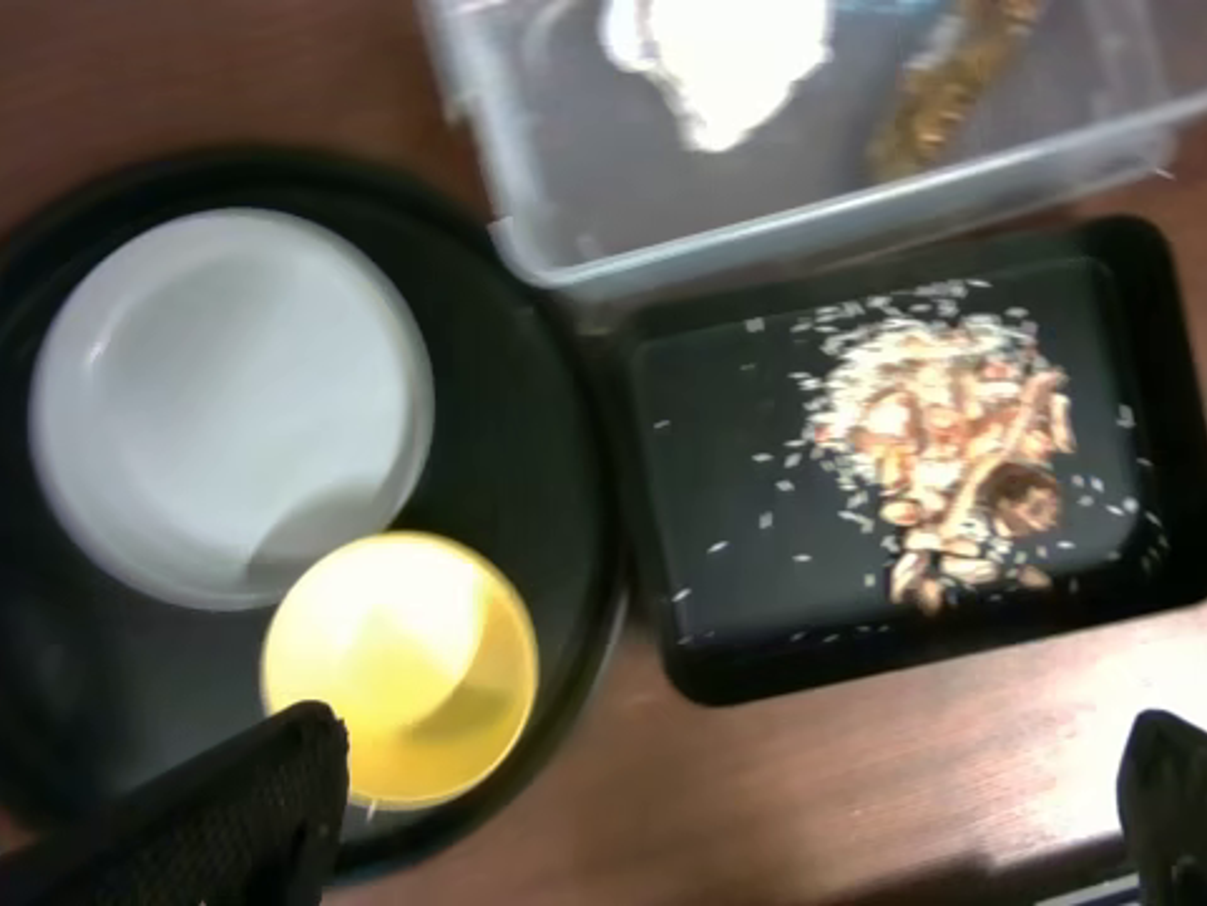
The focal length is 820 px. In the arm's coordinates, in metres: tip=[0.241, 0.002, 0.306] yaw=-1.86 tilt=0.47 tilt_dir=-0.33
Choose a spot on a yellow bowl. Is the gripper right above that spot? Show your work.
Yellow bowl: pixel (401, 645)
Going straight down, the gripper lands at: (718, 546)
Gap right in the picture ≈ -0.154 m
Gap up in the picture ≈ -0.049 m
Picture right, in the arm's axes = (cos(yaw), sin(yaw)) = (cos(-1.86), sin(-1.86)) = (-0.285, -0.958)
Picture up, in the arm's axes = (-sin(yaw), cos(yaw)) = (0.958, -0.285)
Move = gap right · picture right + gap up · picture up = -0.154 · (-0.285, -0.958) + (-0.049) · (0.958, -0.285) = (-0.003, 0.161) m
New position = tip + move = (0.241, 0.002) + (-0.003, 0.161) = (0.238, 0.163) m
Length of the move = √((-0.003)² + 0.161²) = 0.161 m
Lined up (within 0.02 m)? 0.161 ≥ 0.02, so no
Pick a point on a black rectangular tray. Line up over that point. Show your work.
Black rectangular tray: pixel (765, 557)
Going straight down, the gripper lands at: (718, 546)
Gap right in the picture ≈ 0.024 m
Gap up in the picture ≈ -0.006 m
Picture right, in the arm's axes = (cos(yaw), sin(yaw)) = (cos(-1.86), sin(-1.86)) = (-0.285, -0.958)
Picture up, in the arm's axes = (-sin(yaw), cos(yaw)) = (0.958, -0.285)
Move = gap right · picture right + gap up · picture up = 0.024 · (-0.285, -0.958) + (-0.006) · (0.958, -0.285) = (-0.013, -0.021) m
New position = tip + move = (0.241, 0.002) + (-0.013, -0.021) = (0.228, -0.019) m
Length of the move = √((-0.013)² + (-0.021)²) = 0.025 m
Lined up already (within 0.02 m)? 0.025 ≥ 0.02, so no
